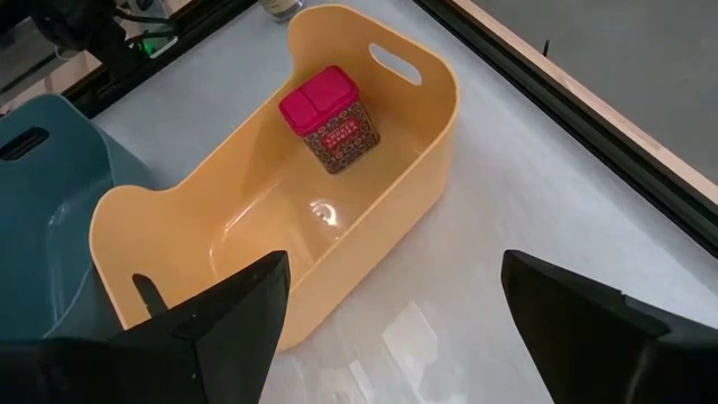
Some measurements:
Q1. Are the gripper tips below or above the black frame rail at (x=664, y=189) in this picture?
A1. The gripper tips appear below the black frame rail at (x=664, y=189) in the picture.

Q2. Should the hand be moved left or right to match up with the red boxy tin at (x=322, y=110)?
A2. The red boxy tin at (x=322, y=110)? left.

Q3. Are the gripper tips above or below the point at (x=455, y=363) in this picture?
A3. The gripper tips appear above the point at (x=455, y=363) in the picture.

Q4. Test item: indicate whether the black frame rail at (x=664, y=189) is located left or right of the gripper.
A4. Right, I think.

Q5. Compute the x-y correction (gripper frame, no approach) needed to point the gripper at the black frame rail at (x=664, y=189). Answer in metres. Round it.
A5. To line the gripper up with the black frame rail at (x=664, y=189) in its own frame, it should move 0.22 m to the right and 0.03 m down.

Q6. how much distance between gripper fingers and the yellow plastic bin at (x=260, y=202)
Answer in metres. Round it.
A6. 0.31 m in a straight line.

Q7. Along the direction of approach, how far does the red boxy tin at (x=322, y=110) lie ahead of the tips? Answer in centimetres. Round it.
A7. 22 cm in the pointing direction.

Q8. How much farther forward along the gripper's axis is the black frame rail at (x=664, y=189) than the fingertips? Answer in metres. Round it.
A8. It's 0.17 m.

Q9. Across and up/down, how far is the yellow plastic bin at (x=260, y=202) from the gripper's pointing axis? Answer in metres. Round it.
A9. Move the gripper 0.12 m to the left and 0.08 m down.

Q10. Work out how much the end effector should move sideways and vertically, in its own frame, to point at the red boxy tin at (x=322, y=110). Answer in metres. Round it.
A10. To line the gripper up with the red boxy tin at (x=322, y=110) in its own frame, it should move 0.05 m to the left and 0.02 m up.

